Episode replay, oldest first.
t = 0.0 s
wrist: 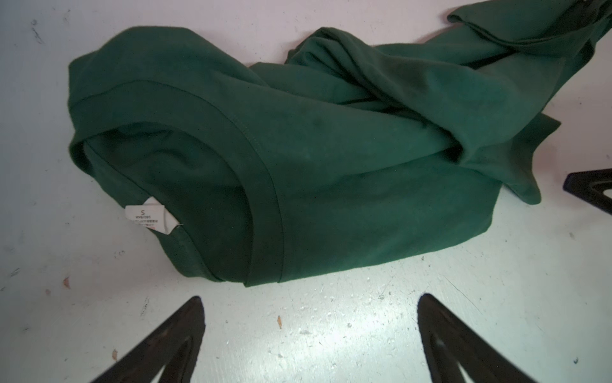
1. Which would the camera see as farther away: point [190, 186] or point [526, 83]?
point [526, 83]
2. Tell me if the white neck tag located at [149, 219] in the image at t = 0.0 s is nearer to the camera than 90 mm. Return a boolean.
False
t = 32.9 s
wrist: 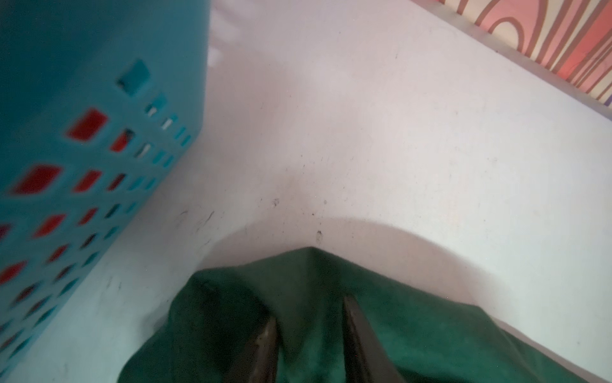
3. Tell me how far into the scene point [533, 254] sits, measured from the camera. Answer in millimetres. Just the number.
146
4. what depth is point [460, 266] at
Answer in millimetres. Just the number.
134
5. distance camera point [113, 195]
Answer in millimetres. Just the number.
63
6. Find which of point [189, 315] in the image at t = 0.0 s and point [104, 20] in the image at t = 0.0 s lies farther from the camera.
point [104, 20] in the image at t = 0.0 s
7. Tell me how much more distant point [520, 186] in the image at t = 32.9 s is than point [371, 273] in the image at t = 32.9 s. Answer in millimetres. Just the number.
44
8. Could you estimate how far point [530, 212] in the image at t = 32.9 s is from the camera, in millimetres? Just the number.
150
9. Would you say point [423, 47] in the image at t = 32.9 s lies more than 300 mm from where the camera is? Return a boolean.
False
